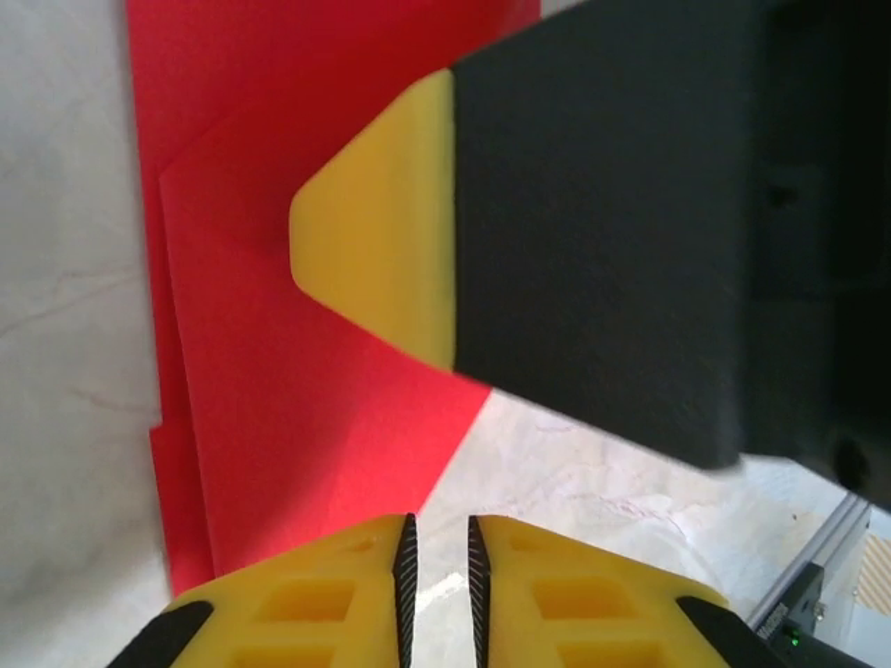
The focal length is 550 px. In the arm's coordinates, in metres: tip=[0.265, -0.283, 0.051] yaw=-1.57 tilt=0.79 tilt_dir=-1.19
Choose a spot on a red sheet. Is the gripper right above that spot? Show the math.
Red sheet: at (323, 432)
Spot straight below the gripper: (336, 480)
Gap right in the picture ≈ -0.002 m
Gap up in the picture ≈ 0.012 m
Picture right, in the arm's axes = (cos(yaw), sin(yaw)) = (cos(-1.57), sin(-1.57)) = (0.001, -1.000)
Picture up, in the arm's axes = (-sin(yaw), cos(yaw)) = (1.000, 0.001)
Move = gap right * picture right + gap up * picture up = -0.002 * (0.001, -1.000) + 0.012 * (1.000, 0.001) = (0.012, 0.002) m
Goal = tip + move = (0.265, -0.283) + (0.012, 0.002) = (0.277, -0.281) m
Distance to move = sqrt(0.012^2 + 0.002^2) = 0.012 m
Lined up (within 0.02 m)? 0.012 < 0.02, so yes
